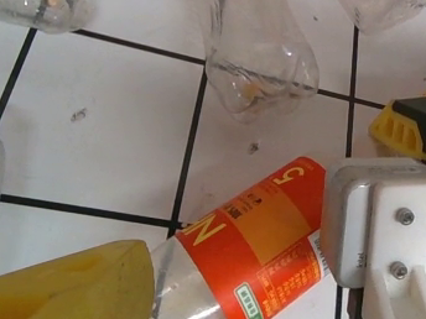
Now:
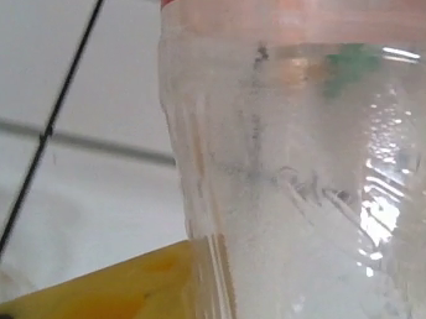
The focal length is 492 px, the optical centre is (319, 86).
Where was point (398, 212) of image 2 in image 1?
out of view
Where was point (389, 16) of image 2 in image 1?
out of view
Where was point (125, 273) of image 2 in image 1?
on the gripper
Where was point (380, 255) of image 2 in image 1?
out of view
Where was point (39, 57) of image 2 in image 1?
out of view
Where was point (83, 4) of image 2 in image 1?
out of view
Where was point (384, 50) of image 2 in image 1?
out of view
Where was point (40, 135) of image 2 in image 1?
out of view
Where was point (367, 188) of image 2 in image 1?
out of view
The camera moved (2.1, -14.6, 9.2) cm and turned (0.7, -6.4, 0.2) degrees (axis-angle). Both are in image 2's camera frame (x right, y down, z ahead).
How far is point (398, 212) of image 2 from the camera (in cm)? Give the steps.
Same point in image 1: out of view, so can't triangulate
Depth by eye ~ 6.6 cm
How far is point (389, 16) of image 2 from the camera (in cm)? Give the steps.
Same point in image 1: out of view, so can't triangulate
Depth by eye ~ 6.5 cm
